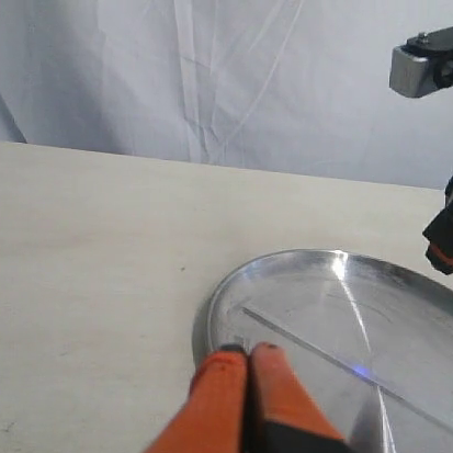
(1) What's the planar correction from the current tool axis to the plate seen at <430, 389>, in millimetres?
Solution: right: 135 mm, down: 173 mm
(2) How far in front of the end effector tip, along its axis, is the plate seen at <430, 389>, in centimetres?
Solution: 23.5 cm
